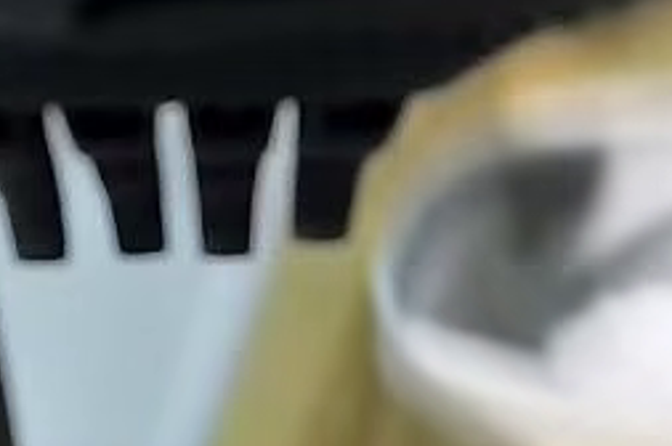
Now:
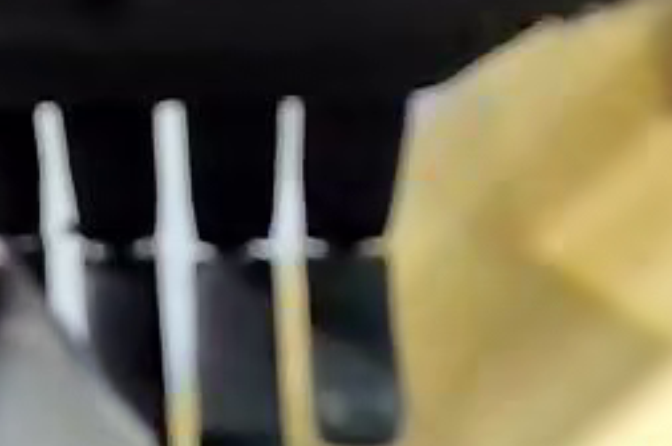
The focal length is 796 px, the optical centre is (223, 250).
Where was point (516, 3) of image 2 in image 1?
on the gripper
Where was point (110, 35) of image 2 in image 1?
on the gripper
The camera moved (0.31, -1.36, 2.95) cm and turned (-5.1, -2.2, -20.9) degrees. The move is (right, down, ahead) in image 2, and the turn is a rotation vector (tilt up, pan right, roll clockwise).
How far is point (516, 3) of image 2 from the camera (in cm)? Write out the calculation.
In image 1: it moves with the camera, so can't triangulate
Depth ≈ 6.0 cm
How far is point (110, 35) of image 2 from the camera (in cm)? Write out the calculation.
In image 1: it moves with the camera, so can't triangulate
Depth ≈ 6.2 cm
